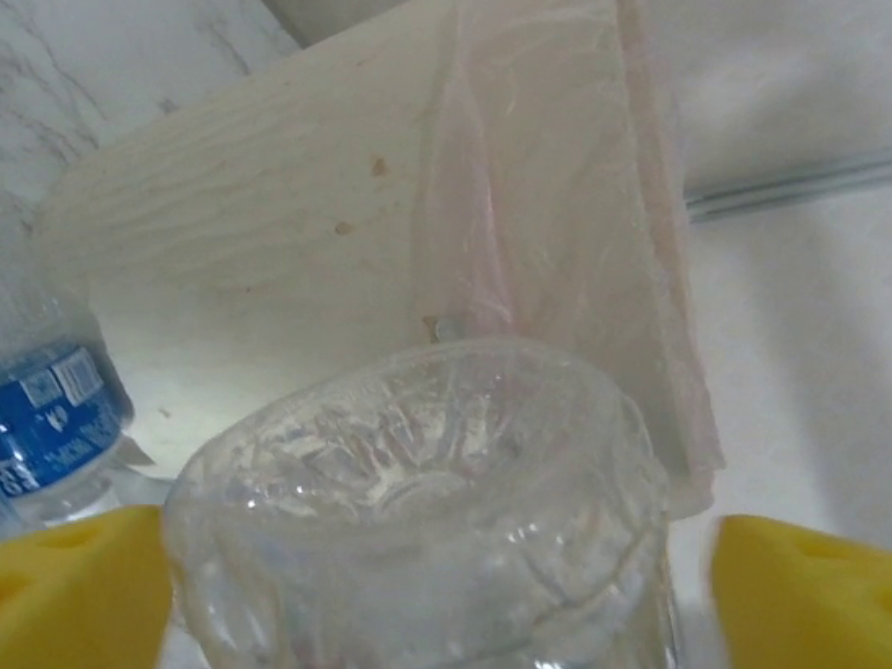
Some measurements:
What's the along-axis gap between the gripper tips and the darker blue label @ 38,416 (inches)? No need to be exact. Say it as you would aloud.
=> Five inches.
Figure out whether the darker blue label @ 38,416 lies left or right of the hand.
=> Left.
